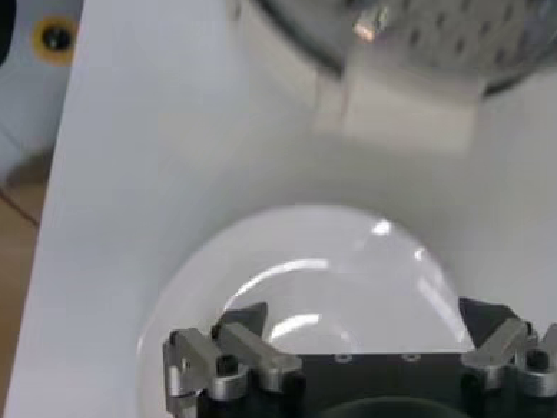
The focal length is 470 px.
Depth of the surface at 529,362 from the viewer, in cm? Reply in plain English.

The camera is 14.6cm from the surface at 529,362.

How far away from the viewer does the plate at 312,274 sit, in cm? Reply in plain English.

That's 44.2cm.

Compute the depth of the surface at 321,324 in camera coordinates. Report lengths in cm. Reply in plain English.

Roughly 44.5cm.

